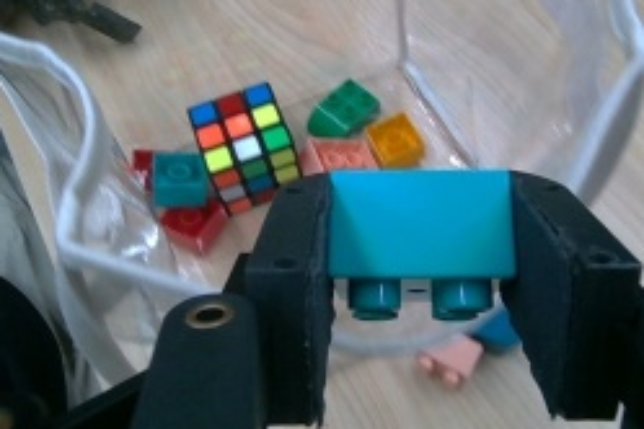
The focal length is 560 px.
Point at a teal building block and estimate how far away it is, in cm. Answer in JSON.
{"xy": [347, 109], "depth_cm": 39.8}
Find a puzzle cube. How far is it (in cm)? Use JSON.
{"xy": [241, 130], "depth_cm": 35.0}
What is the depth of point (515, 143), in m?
0.407
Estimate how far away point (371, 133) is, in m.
0.388
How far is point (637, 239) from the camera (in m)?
0.369
